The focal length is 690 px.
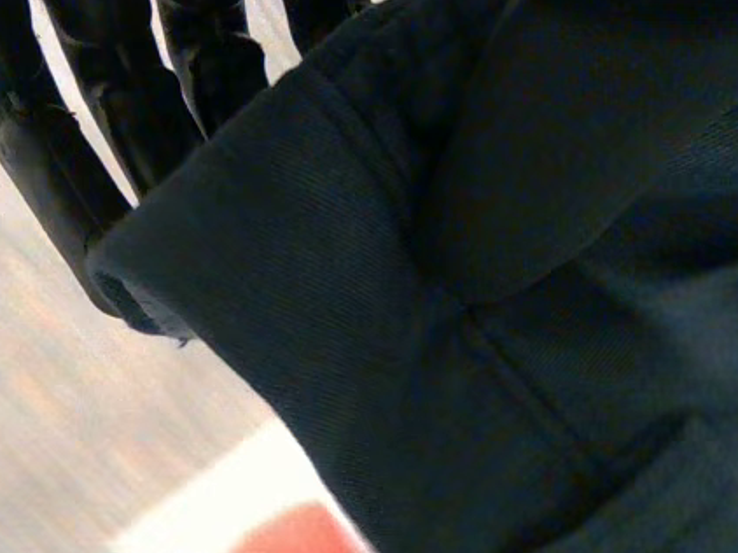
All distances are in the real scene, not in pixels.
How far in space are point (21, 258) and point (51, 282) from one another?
0.027 metres

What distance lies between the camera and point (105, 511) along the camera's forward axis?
518 millimetres

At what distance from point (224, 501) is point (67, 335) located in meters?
0.180

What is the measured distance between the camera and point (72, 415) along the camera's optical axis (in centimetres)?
50.1

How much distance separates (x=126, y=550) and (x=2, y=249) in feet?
0.842

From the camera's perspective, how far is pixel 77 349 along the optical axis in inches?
19.59

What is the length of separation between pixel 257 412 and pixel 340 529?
0.195 meters

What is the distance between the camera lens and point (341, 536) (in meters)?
0.368

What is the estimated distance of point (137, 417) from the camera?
0.519 metres

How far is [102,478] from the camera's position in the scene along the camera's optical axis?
1.687ft

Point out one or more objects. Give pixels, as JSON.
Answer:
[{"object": "stitched pocket", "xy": [616, 527]}]

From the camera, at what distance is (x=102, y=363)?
0.505m

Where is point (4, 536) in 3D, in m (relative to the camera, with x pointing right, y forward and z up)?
(-0.280, 0.493, -0.200)

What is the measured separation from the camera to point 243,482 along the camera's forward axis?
549 millimetres

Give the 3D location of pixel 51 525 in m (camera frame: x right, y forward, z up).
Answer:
(-0.247, 0.504, -0.195)
